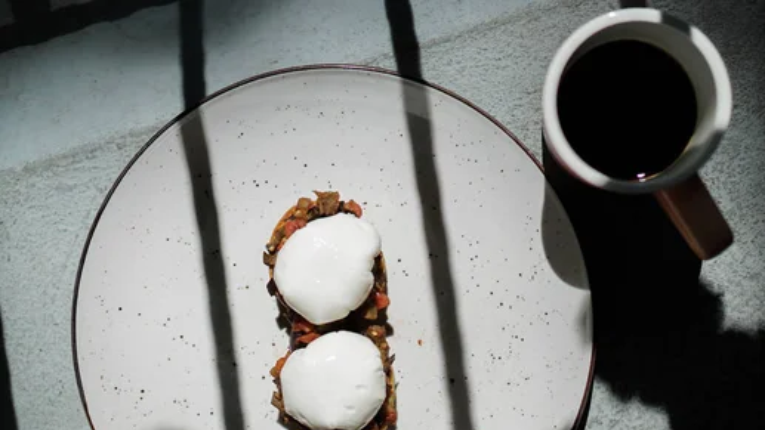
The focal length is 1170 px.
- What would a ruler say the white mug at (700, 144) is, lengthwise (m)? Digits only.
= 0.121
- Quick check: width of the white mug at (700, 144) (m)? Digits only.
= 0.085
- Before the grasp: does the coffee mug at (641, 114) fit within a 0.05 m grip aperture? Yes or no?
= No
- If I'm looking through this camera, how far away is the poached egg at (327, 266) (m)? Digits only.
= 0.574
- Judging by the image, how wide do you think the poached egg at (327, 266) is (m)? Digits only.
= 0.056
